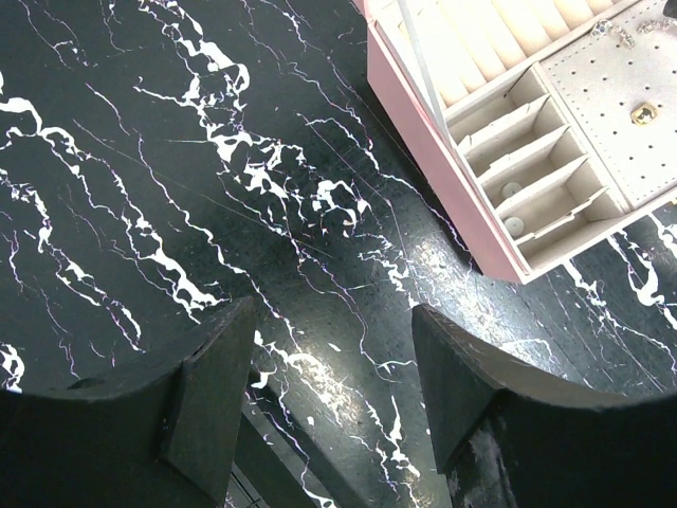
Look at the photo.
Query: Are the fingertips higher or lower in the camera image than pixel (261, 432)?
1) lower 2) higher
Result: 2)
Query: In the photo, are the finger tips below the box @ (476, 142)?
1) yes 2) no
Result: 1)
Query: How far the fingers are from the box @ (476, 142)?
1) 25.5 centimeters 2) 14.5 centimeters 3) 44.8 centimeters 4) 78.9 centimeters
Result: 2)
